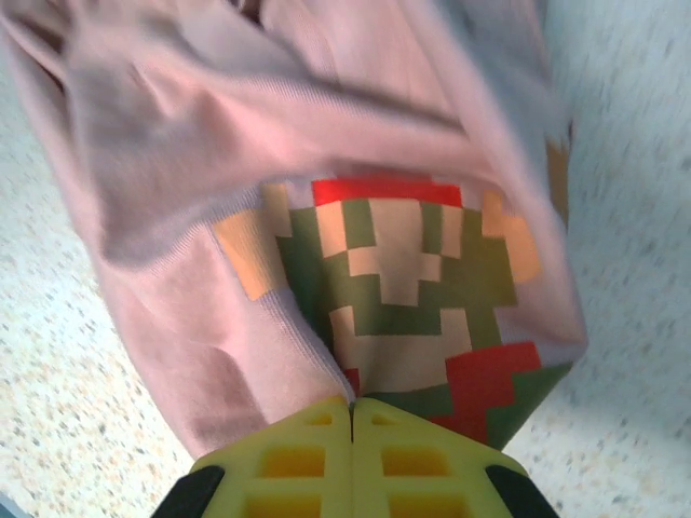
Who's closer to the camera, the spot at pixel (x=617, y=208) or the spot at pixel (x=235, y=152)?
the spot at pixel (x=235, y=152)

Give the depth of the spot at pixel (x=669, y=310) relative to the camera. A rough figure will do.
16cm

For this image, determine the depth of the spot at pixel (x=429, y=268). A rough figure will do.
11cm

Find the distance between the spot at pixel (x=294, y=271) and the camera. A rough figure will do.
11cm

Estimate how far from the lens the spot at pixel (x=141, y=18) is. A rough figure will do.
17cm

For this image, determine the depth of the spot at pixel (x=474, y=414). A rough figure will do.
10cm

